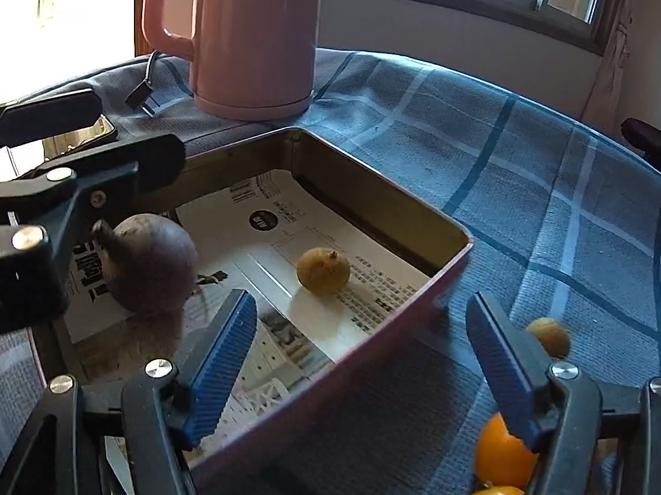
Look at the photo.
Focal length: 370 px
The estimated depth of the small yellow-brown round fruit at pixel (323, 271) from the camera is 18 centimeters.
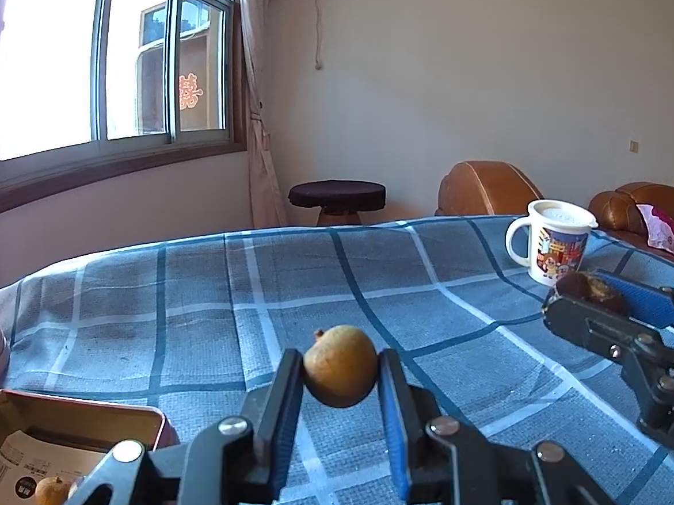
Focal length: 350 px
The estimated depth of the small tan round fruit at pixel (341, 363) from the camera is 11 centimeters.
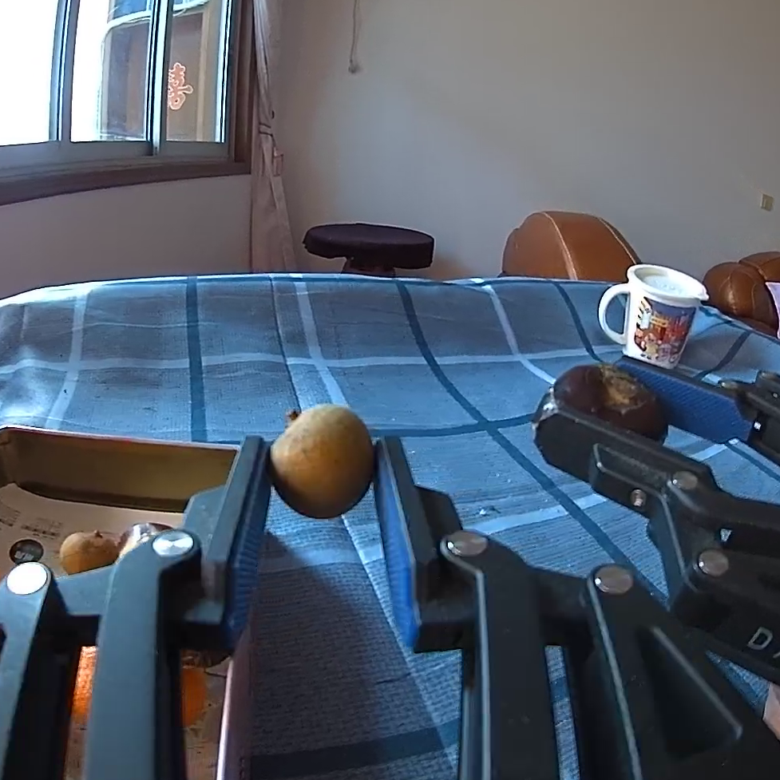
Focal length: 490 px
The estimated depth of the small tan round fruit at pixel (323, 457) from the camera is 11 centimeters.
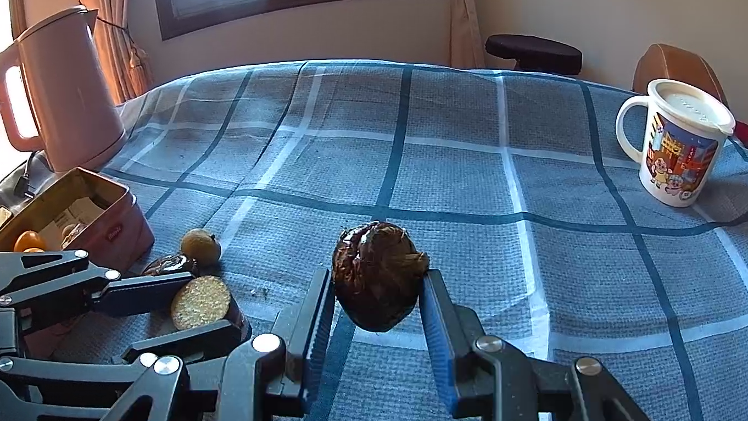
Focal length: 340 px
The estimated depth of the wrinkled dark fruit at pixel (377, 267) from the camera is 11 centimeters.
